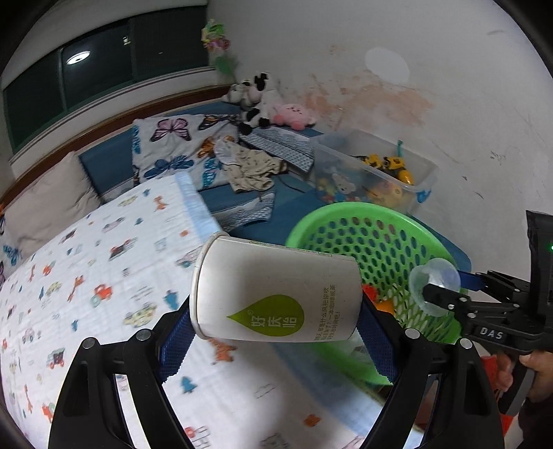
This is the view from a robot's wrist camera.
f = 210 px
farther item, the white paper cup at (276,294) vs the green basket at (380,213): green basket
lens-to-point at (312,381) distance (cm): 16
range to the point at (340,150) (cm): 86
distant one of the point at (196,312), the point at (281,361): point at (281,361)
